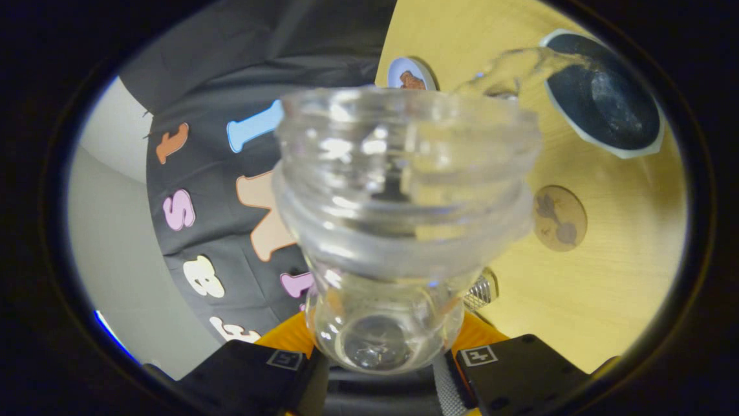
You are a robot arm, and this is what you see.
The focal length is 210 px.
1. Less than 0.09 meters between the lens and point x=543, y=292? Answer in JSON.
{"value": false}
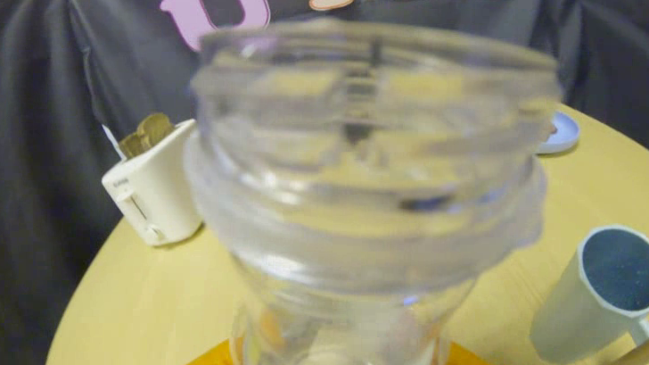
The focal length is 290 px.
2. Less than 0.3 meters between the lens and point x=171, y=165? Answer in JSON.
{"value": false}
